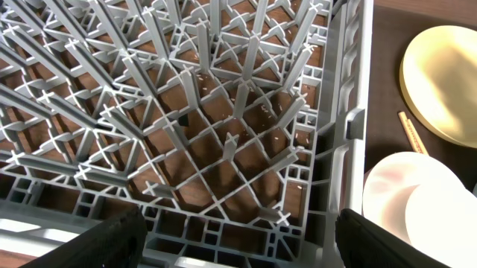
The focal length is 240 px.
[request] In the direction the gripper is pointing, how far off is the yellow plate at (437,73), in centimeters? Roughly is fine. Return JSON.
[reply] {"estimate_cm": 28}
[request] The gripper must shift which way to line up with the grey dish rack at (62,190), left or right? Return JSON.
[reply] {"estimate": "left"}
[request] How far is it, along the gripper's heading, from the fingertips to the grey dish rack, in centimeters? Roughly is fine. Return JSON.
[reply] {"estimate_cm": 14}
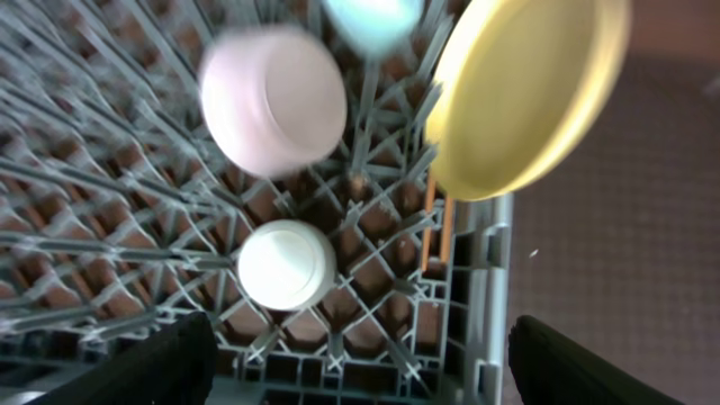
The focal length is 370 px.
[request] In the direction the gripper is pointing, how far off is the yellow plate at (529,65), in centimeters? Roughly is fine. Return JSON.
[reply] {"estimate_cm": 21}
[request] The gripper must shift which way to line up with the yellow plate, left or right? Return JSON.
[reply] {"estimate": "right"}
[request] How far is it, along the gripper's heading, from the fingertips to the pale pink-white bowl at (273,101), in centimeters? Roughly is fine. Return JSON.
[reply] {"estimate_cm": 19}
